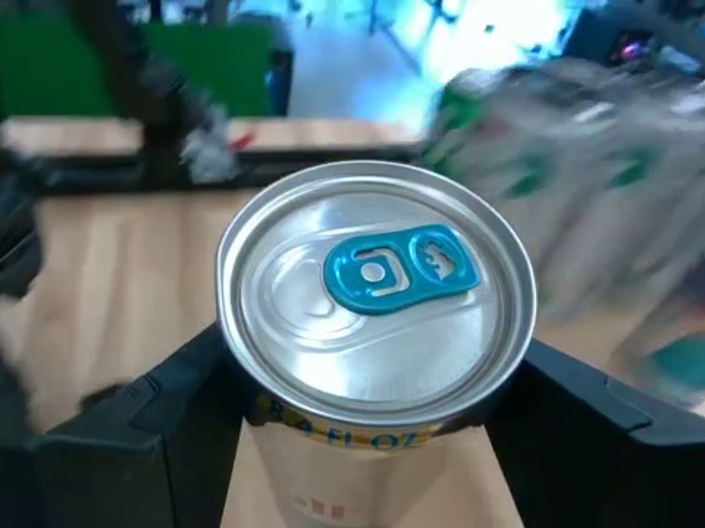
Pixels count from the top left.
Distance of the surface at x=122, y=236 relative to the surface at x=420, y=299? In inches, please.
20.0 inches

Distance of the surface at x=300, y=147 relative to the surface at x=294, y=451? In inches, please.
24.7 inches

Distance of the surface at x=25, y=56 relative to the surface at x=284, y=376? In inches, please.
64.6 inches

Quick one: depth of the surface at x=55, y=107? In inches, please.
54.8 inches

Please tell me the depth of the surface at x=300, y=147 as seen from the camera. In inches, please.
26.7 inches

What is the depth value of the surface at x=284, y=376? In inches, please.
3.1 inches

